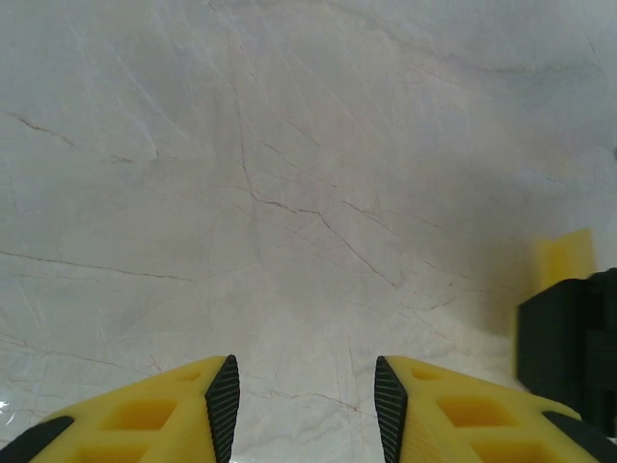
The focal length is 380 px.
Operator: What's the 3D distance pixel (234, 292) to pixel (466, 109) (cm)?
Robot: That's roughly 18.0 cm.
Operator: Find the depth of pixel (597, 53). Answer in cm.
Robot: I'd estimate 28.2 cm.
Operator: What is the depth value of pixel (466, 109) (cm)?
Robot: Its depth is about 23.6 cm.
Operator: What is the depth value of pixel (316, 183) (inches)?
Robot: It's roughly 7.8 in from the lens.
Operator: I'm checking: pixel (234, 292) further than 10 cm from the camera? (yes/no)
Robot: Yes
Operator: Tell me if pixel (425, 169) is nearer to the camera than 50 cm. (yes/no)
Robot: Yes
